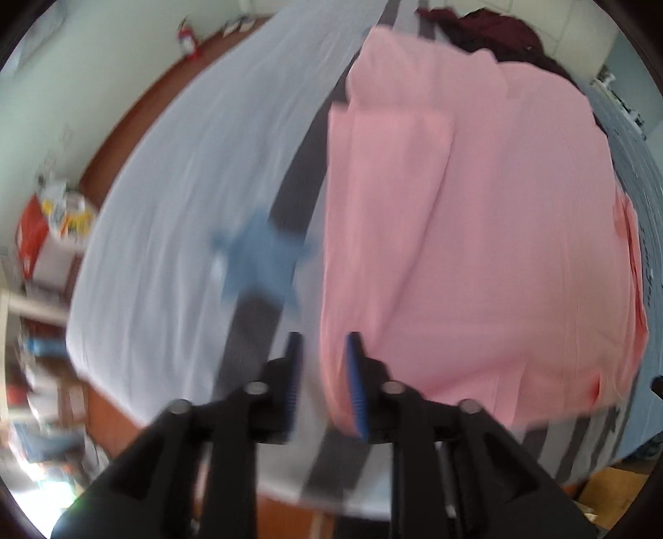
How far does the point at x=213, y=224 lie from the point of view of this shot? Looking through the camera, the point at x=213, y=224 is about 0.222 m away.
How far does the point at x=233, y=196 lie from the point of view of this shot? Looking through the camera, the point at x=233, y=196 is about 0.228 m away.
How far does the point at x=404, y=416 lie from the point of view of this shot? Looking through the camera, the point at x=404, y=416 is about 0.065 m away.
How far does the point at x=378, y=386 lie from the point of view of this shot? Looking through the camera, the point at x=378, y=386 is about 0.081 m away.
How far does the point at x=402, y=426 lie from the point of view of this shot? Looking through the camera, the point at x=402, y=426 is about 0.061 m away.
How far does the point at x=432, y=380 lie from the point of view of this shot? Looking through the camera, the point at x=432, y=380 is about 0.155 m away.
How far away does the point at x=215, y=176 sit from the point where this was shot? Measured from the camera, the point at x=215, y=176 is 0.238 m away.
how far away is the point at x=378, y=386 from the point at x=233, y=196 Straight-line distance, the point at x=233, y=196 to the point at x=378, y=386: 0.214 m.
